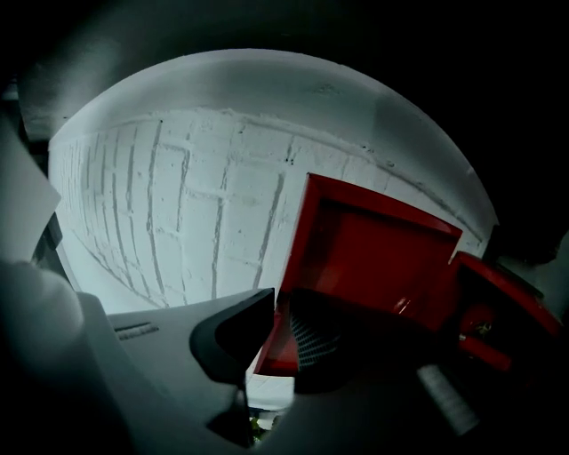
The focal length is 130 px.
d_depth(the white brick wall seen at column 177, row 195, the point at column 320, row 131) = 33 mm
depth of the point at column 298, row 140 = 156 mm
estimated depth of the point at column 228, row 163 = 168 mm
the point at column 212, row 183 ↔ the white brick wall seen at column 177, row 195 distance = 72 mm
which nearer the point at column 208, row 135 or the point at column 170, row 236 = the point at column 208, row 135
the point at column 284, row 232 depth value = 188 mm
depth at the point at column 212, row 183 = 176 mm
